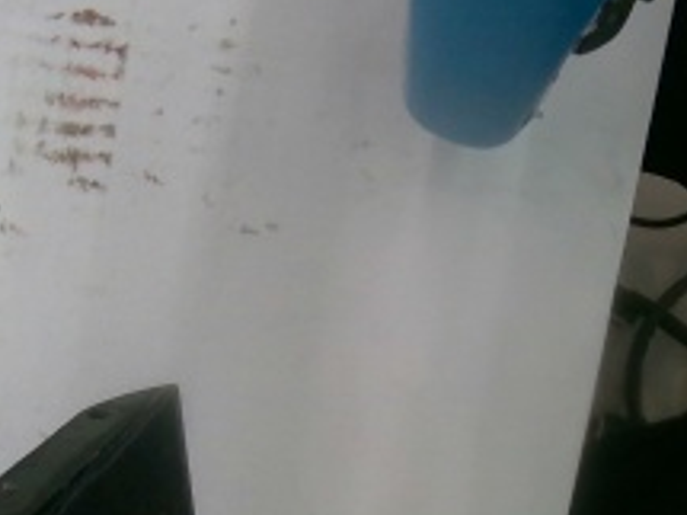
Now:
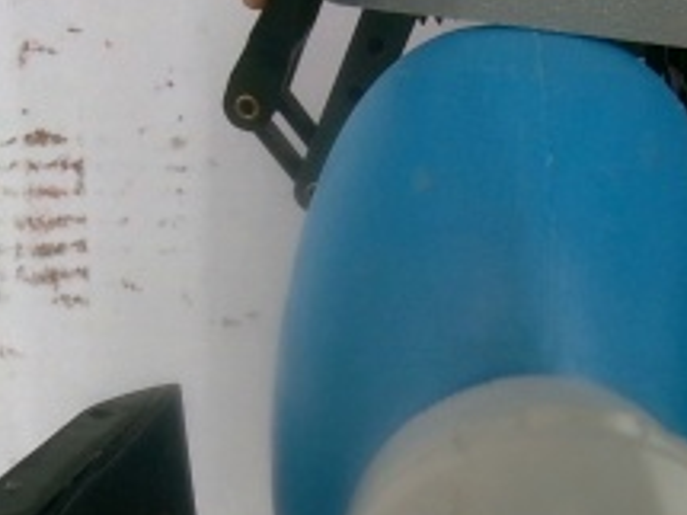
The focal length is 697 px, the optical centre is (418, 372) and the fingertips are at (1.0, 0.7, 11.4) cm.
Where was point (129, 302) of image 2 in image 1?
[148, 194]
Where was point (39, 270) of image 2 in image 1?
[61, 148]
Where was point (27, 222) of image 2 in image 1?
[58, 98]
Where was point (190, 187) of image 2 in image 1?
[230, 89]
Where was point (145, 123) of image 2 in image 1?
[197, 20]
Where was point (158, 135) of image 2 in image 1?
[208, 35]
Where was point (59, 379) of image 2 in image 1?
[58, 263]
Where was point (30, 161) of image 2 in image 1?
[73, 38]
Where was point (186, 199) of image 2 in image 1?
[225, 101]
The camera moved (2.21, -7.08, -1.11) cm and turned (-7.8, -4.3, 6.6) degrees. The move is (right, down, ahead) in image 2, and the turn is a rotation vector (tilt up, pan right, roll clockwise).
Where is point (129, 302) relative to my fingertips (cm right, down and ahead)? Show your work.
Match in image 1: (148, 194)
Lens distortion: small
Without the rotation = (148, 194) rotated by (7.8, 4.3, -6.6) degrees = (172, 126)
Parallax in y = 126 − 302 = -176 px
Pixels from centre = 126 − 372 = -246 px
Depth = (focal length × move down − pixels from centre × move ahead) / parallax = (697 × (-7.08) − (-246) × (-1.11)) / (-176) = (-4934.76 − 273.06) / (-176) = -5207.82 / (-176) = 29.6 cm
Right of the camera = (x − centre x) × depth / focal length = (129 − 418) × 29.6 / 697 = -12.3 cm
Down from the camera = (y − centre y) × depth / focal length = (302 − 372) × 29.6 / 697 = -3.0 cm
Offset = (right, down, depth) − fingertips = (-12.3, -3.0, 29.6) − (1.0, 0.7, 11.4) = (-13.3, -3.7, 18.2) cm
Is that point where the fingertips would close? no
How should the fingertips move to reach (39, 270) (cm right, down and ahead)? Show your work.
Match in image 1: (61, 148)
Lens distortion: small
Without the rotation = (61, 148) rotated by (7.8, 4.3, -6.6) degrees = (80, 90)
Parallax in y = 90 − 270 = -180 px
Pixels from centre = 90 − 372 = -282 px
Depth = (focal length × move down − pixels from centre × move ahead) / parallax = (697 × (-7.08) − (-282) × (-1.11)) / (-180) = (-4934.76 − 313.02) / (-180) = -5247.78 / (-180) = 29.2 cm
Right of the camera ≈ -16.1 cm
Down from the camera ≈ -4.3 cm
Offset = (right, down, depth) − fingertips = (-16.1, -4.3, 29.2) − (1.0, 0.7, 11.4) = (-17.1, -5.0, 17.8) cm
Is that point where the fingertips would close? no
